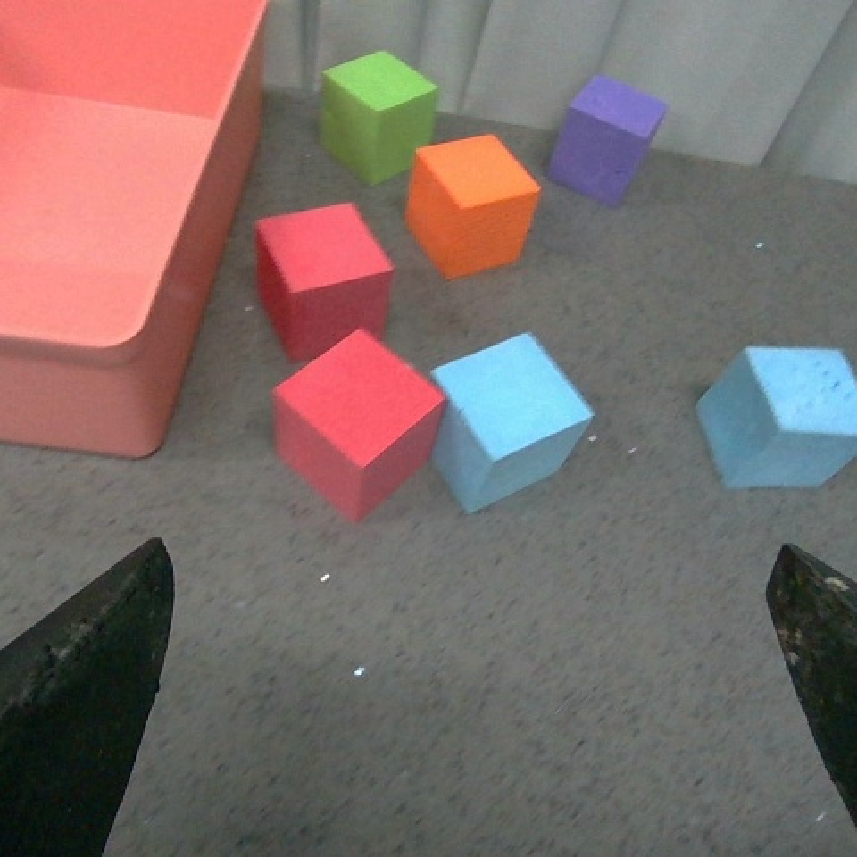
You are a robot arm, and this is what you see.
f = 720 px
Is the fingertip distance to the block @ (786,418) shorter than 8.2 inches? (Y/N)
N
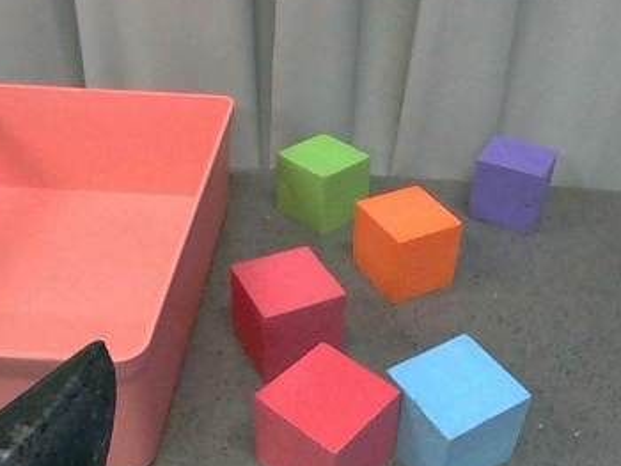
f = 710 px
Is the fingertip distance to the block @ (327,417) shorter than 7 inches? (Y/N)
N
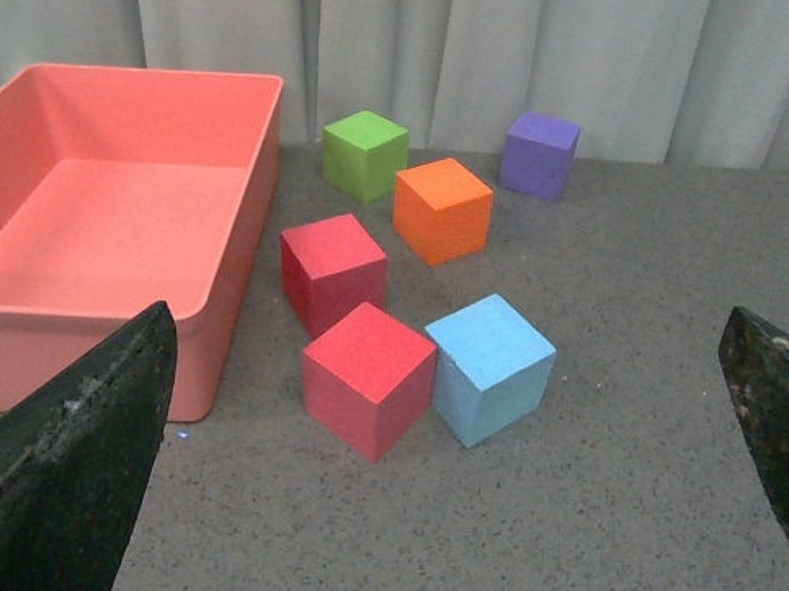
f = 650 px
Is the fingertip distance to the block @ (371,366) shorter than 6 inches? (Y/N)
N
